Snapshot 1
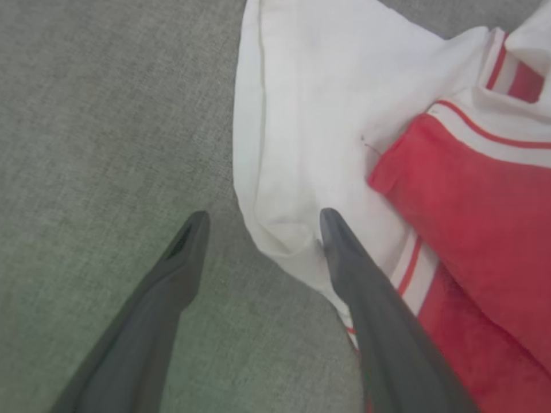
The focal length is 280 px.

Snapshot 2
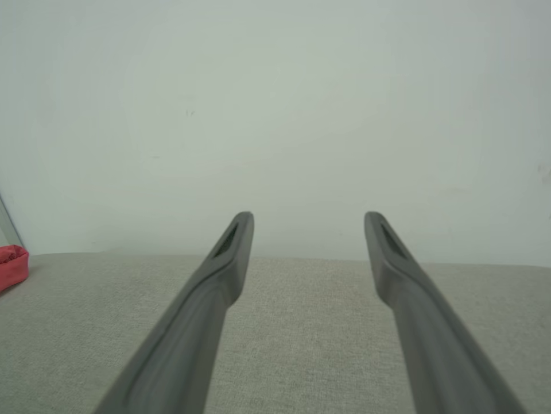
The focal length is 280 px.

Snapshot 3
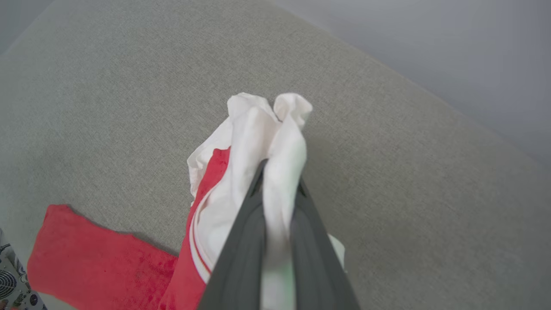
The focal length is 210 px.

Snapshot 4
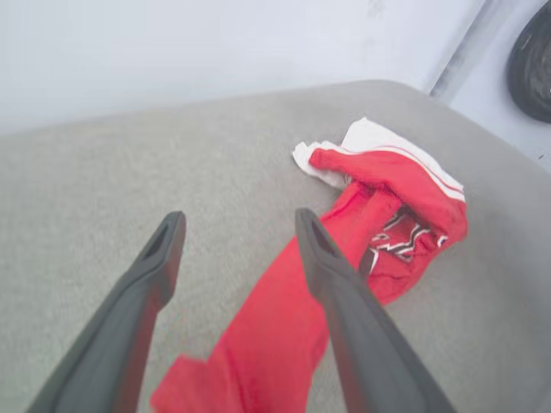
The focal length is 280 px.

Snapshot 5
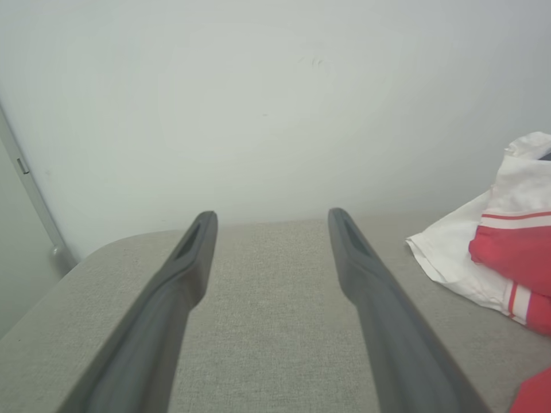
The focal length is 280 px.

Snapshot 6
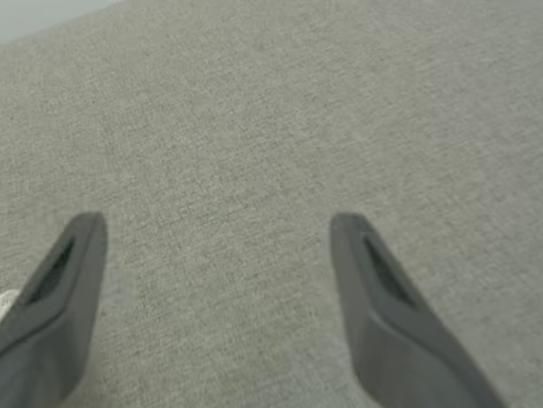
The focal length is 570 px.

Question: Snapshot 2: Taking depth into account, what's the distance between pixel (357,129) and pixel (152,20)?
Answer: 45.8cm.

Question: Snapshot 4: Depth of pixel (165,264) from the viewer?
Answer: 7.7cm.

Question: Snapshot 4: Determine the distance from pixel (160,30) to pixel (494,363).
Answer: 62.9cm.

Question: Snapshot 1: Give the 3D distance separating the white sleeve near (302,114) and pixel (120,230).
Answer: 8.8cm.

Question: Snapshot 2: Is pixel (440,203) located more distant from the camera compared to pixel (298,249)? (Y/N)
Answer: N.

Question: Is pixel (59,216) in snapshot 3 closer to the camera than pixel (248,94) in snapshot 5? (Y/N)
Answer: Y.

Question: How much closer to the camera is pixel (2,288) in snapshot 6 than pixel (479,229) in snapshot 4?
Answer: 11.7cm.

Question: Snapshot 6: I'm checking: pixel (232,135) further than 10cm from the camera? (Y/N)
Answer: Y.

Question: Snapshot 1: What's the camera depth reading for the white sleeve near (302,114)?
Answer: 12.2cm.

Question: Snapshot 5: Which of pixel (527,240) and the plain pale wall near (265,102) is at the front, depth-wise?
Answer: Pixel (527,240).

